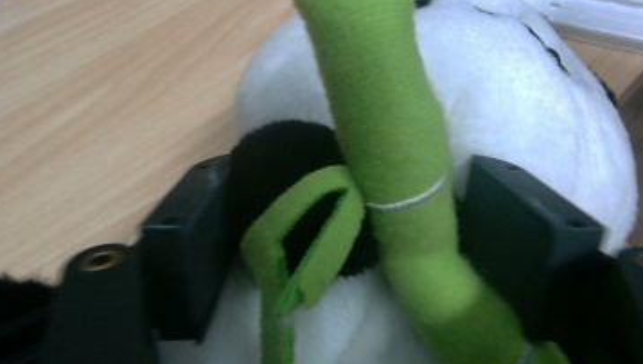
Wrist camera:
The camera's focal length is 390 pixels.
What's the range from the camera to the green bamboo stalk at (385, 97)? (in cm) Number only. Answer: 6.6
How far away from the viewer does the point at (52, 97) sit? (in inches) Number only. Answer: 8.3
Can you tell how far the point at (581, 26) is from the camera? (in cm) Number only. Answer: 24.9
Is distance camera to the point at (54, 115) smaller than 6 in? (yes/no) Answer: No
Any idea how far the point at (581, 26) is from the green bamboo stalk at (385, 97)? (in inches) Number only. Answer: 10.1
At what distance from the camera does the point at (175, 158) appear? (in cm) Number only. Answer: 19.9
